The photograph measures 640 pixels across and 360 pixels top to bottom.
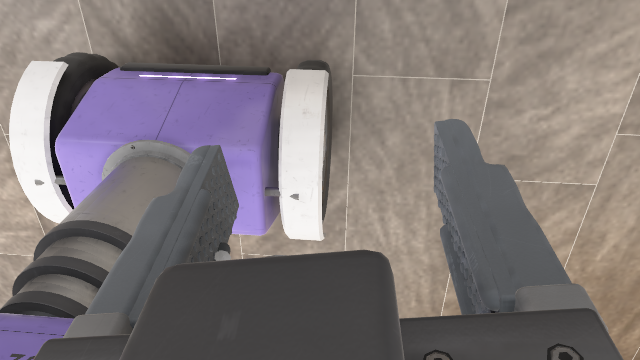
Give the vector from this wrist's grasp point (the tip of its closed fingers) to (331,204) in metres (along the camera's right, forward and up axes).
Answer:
(0.027, 1.001, -0.070)

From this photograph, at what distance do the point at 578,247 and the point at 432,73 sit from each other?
63.2 cm

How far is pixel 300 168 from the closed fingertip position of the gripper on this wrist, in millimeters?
548

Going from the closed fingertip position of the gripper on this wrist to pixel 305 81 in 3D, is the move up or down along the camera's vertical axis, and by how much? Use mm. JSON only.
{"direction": "up", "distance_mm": 158}

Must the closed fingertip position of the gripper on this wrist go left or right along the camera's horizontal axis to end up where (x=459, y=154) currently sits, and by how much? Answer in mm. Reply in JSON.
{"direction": "right", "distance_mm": 37}

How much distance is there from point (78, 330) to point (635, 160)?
47.86 inches

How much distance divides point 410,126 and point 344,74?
0.651ft

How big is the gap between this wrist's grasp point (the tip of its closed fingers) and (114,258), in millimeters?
442

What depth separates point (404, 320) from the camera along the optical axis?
0.07 metres

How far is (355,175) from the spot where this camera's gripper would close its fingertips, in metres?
0.95

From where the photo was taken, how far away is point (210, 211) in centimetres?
13.7

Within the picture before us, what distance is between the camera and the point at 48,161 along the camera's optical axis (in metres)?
0.74

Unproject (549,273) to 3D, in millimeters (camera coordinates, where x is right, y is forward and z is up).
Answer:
(46, 87, -19)

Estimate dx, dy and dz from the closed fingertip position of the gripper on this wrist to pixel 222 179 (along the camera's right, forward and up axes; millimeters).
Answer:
(-37, -7, -5)

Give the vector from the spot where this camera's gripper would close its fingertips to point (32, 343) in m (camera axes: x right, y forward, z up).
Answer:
(-0.196, 0.135, -0.115)

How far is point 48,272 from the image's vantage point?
0.48 meters

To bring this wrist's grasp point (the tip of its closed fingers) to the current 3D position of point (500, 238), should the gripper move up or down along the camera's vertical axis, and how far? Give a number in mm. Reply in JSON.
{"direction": "down", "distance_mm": 18}

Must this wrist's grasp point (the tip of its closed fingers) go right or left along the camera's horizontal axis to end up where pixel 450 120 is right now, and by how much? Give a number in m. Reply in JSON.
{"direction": "right", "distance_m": 0.039}

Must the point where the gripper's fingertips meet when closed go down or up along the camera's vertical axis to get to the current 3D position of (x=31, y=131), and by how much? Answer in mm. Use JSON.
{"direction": "up", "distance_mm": 76}

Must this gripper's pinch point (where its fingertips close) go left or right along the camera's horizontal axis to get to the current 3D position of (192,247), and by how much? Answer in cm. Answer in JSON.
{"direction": "left", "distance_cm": 3.7}
